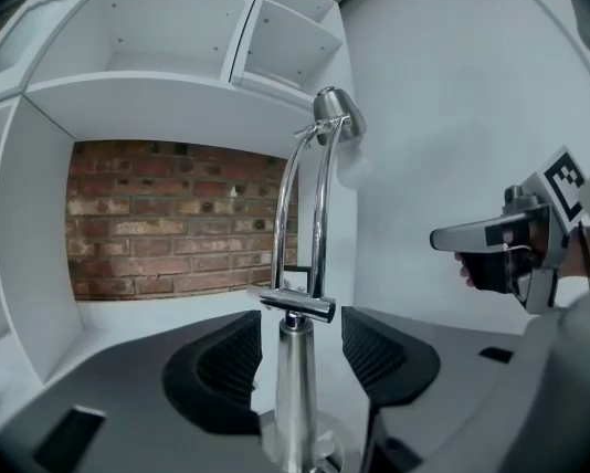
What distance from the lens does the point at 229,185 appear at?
498 millimetres

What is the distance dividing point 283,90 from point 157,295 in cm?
61.4

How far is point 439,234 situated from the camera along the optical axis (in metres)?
0.147

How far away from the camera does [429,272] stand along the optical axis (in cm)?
50.3

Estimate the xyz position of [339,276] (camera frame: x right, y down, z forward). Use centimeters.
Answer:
(11.6, 10.6, 42.2)

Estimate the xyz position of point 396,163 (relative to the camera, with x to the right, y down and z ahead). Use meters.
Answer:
(0.408, -0.292, 0.570)

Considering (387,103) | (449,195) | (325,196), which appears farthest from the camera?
(387,103)

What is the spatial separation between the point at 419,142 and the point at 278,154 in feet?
1.730

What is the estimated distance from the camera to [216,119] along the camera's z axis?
283mm

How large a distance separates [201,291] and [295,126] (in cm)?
53.7

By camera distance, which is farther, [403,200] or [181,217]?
[403,200]

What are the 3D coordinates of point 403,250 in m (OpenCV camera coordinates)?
(0.424, 0.060, 0.583)

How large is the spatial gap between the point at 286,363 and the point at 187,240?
1.612ft

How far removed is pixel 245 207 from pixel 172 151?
288 millimetres

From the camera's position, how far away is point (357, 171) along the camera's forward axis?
0.618 ft

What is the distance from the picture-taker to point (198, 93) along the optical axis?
7.70 inches

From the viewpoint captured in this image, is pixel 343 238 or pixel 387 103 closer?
pixel 343 238

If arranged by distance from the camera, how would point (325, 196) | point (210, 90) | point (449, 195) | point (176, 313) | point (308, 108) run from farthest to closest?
point (449, 195)
point (176, 313)
point (308, 108)
point (210, 90)
point (325, 196)

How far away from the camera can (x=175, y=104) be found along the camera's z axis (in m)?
0.210

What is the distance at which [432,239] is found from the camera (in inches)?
6.07

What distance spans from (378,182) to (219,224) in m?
0.646

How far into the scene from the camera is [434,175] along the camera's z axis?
0.457 metres

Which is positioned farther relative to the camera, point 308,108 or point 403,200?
point 403,200
